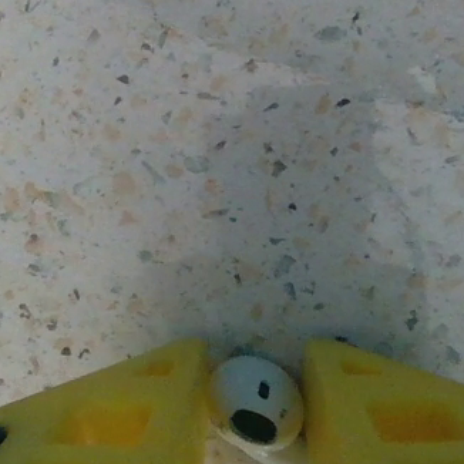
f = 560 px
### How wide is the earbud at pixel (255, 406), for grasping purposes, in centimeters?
1.4 centimeters

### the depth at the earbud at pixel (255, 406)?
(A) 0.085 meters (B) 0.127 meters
(A) 0.085 meters

